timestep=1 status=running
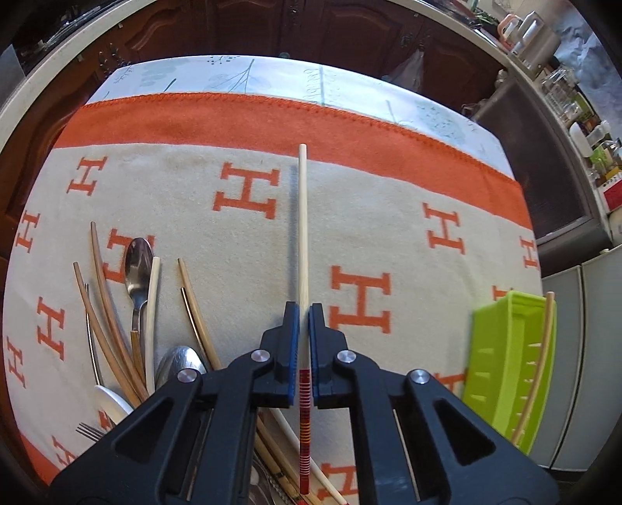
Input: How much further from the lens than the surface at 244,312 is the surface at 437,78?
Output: Roughly 0.451 m.
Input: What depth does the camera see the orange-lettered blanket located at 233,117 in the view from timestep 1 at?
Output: Roughly 0.185 m.
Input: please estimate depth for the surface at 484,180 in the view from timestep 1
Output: Roughly 0.220 m.
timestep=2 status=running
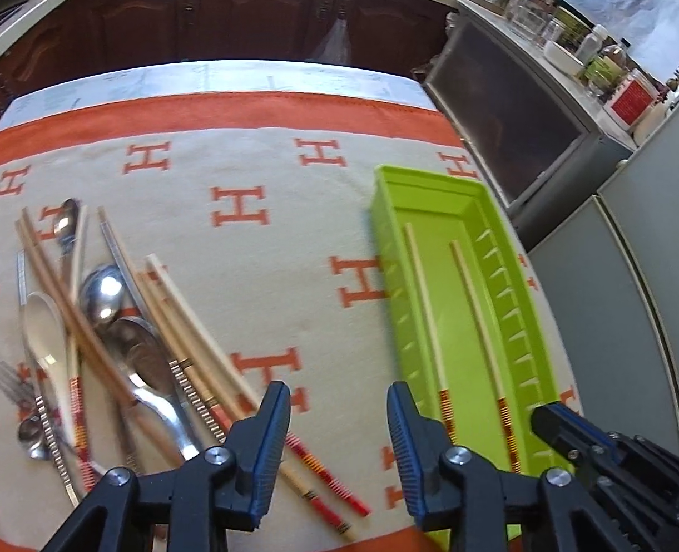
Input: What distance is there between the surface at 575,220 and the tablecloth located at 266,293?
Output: Roughly 0.642 m.
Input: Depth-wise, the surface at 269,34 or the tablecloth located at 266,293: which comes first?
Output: The tablecloth located at 266,293.
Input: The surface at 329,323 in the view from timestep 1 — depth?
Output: Roughly 0.142 m.
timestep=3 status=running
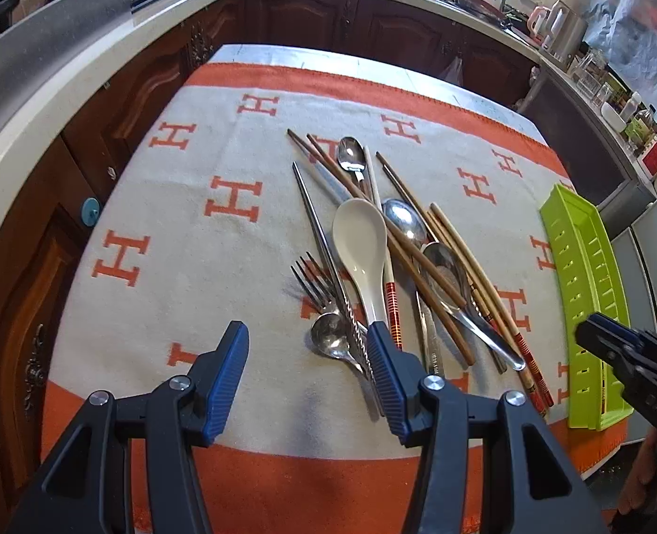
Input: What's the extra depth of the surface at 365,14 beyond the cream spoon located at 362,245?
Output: Roughly 0.423 m.
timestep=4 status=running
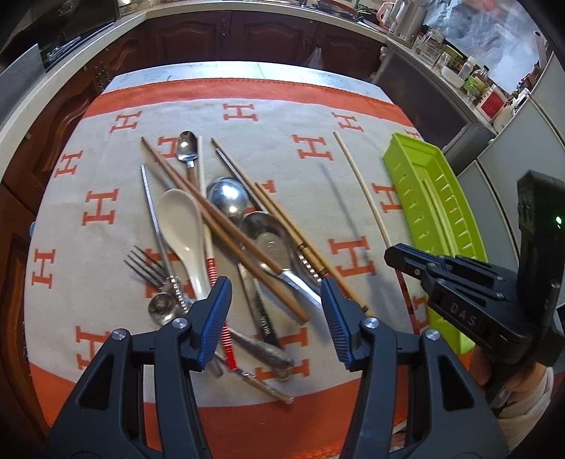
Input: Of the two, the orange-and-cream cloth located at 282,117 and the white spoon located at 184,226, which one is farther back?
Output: The orange-and-cream cloth.
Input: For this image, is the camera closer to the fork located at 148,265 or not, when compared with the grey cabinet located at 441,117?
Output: Yes.
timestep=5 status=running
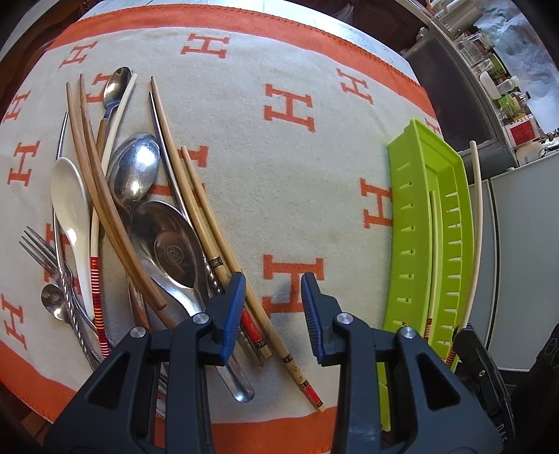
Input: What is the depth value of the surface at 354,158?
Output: Roughly 0.179 m.
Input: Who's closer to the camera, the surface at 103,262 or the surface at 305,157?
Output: The surface at 103,262.
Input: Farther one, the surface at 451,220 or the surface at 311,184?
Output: The surface at 451,220.
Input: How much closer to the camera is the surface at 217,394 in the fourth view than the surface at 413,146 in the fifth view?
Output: 0.031 m.
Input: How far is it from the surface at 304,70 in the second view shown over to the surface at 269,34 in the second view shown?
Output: Roughly 0.528 m.
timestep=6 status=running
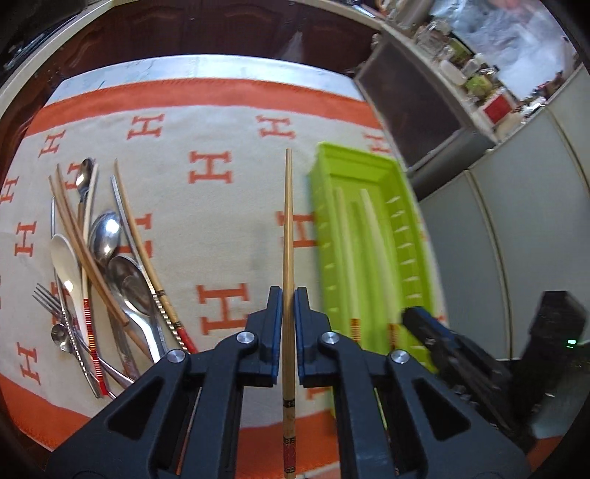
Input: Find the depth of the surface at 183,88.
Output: Roughly 0.259 m.
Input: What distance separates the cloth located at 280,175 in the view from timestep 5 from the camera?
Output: Roughly 0.154 m.
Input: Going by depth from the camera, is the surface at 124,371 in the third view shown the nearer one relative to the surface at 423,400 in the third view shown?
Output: No.
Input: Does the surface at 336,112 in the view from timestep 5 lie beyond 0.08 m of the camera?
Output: Yes.
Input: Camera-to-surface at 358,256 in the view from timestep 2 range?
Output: Roughly 0.279 m.
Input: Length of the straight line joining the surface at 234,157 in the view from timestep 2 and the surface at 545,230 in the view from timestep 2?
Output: Roughly 0.719 m.
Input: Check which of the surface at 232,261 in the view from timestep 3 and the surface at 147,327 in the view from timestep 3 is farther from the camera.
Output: The surface at 232,261 in the view from timestep 3.
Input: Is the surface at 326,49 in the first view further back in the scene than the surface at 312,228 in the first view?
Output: Yes.
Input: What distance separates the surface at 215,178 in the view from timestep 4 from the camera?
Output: Roughly 0.215 m.
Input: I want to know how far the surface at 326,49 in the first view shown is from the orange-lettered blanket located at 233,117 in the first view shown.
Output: Roughly 0.641 m.
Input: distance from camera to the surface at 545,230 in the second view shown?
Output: Roughly 0.710 m.
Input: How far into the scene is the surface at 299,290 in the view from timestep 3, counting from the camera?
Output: Roughly 0.203 m.
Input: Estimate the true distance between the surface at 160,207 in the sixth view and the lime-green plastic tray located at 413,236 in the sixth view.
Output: Roughly 0.271 m.
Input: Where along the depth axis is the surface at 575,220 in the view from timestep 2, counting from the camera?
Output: Roughly 0.572 m.
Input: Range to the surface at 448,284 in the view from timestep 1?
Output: Roughly 0.165 m.
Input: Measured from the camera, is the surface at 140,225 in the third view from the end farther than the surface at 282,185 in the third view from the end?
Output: No.
